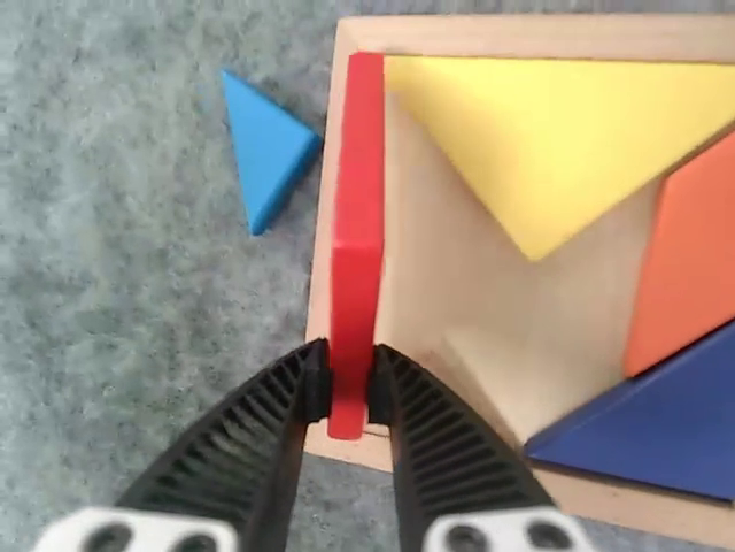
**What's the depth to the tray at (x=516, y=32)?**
12.9 cm from the camera.

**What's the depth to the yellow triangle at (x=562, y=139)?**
12.7 cm from the camera.

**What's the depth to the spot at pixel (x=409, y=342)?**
14.8 cm from the camera.

